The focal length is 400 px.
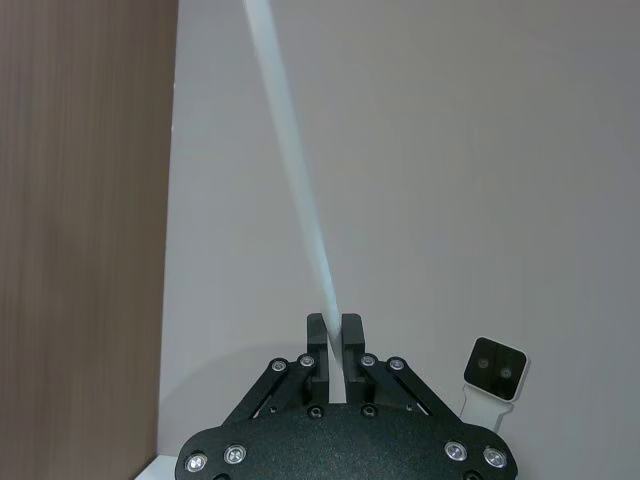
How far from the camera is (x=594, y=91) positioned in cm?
64.1

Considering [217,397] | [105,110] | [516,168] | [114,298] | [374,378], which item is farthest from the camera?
[217,397]

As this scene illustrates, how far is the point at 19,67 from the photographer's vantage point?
1.404 feet

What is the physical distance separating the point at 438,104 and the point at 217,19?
44.2 cm

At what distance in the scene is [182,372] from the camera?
0.76 meters

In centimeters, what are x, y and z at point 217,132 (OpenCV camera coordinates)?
(-19.2, -20.6, 74.0)

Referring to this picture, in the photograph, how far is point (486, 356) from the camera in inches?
12.90

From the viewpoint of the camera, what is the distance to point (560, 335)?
64.9 centimetres

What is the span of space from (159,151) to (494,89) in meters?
0.60

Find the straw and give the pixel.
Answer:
(291,180)

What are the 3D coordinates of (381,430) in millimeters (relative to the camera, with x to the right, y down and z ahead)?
(19, 58, 120)

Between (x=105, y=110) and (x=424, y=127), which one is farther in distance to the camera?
(x=424, y=127)

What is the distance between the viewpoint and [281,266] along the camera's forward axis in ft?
2.41

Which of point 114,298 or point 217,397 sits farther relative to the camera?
point 217,397

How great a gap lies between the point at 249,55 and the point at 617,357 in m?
0.82

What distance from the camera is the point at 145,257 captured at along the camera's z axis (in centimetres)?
69.4

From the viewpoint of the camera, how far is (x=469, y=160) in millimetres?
668

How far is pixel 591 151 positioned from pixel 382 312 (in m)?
0.44
